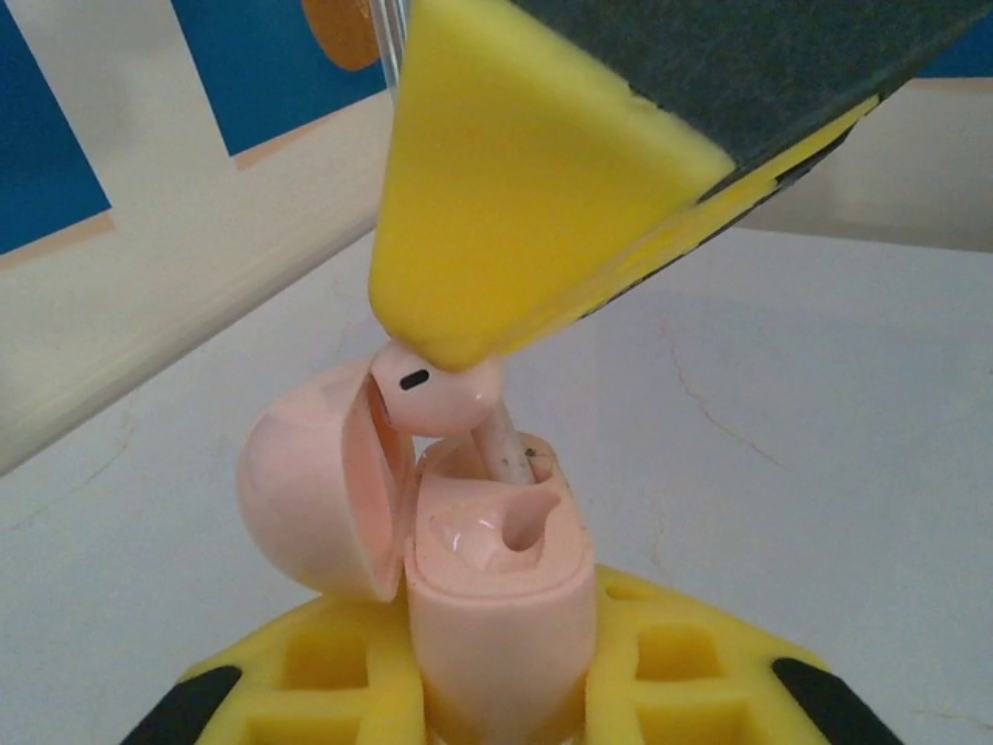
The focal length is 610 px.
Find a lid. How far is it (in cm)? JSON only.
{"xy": [326, 472], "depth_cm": 5.8}
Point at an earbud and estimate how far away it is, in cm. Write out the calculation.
Location: (429, 402)
Endpoints: (376, 383), (497, 404)
Apparent size = sqrt((497 - 376)^2 + (404 - 383)^2) = 123 px
Real size ≈ 1.5 cm
Depth = focal length * real size / apparent size = 610 * 1.5 / 123 = 7.4 cm
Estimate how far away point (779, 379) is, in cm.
42.1
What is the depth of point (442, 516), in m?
0.07
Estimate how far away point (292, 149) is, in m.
0.64
